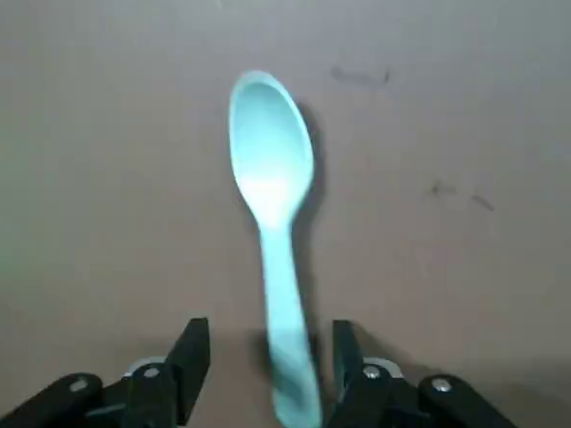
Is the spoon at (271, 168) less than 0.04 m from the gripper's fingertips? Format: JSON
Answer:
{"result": false}
